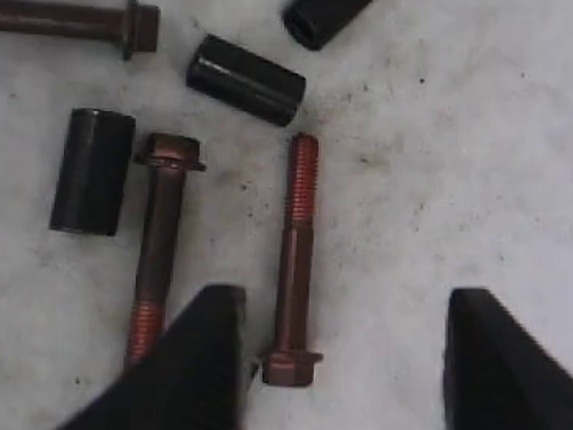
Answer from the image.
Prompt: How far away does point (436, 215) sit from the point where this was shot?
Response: ~26.5 cm

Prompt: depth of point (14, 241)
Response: ~22.7 cm

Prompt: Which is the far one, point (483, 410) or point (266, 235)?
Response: point (266, 235)

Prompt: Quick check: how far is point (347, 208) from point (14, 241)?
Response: ~10.1 cm

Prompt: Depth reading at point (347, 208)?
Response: ~25.6 cm

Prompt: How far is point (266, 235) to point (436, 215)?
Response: ~6.1 cm

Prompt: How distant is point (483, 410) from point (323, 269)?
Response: ~15.5 cm

